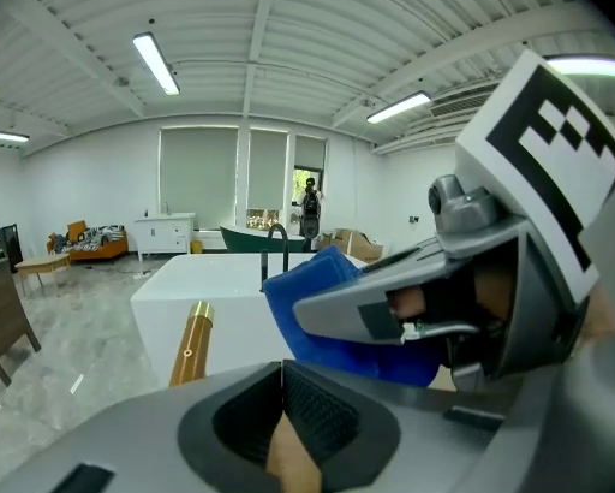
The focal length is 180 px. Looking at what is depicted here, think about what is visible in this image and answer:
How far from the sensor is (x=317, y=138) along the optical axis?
3.80 meters

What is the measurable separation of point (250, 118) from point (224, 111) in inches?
22.36

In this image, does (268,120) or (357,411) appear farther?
(268,120)

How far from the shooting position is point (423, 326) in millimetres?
71

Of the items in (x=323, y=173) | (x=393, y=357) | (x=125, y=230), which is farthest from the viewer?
(x=323, y=173)

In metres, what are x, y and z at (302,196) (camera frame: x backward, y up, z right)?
(-3.920, 1.076, -0.104)

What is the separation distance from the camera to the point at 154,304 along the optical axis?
56.1 cm

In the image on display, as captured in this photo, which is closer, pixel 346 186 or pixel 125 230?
pixel 125 230

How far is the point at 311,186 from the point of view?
3.57m

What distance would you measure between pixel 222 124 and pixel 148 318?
3739 millimetres

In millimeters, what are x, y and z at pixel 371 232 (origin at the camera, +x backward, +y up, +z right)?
(-4582, 365, 1618)

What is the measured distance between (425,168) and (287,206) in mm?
2938

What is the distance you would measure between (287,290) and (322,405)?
0.08 meters

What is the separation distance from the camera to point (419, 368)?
0.09m

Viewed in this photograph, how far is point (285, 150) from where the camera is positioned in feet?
11.97

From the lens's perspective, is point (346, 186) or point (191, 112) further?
point (346, 186)

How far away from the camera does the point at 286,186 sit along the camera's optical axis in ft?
12.50

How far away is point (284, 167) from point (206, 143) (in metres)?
1.62

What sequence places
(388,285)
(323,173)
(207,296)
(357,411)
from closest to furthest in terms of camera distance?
(357,411) < (388,285) < (207,296) < (323,173)

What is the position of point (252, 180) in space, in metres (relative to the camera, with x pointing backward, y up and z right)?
(-3.531, 1.349, -1.071)

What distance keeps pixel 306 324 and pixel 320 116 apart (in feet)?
13.98

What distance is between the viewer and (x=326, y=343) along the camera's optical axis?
0.11 metres

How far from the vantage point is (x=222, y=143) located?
3130 mm
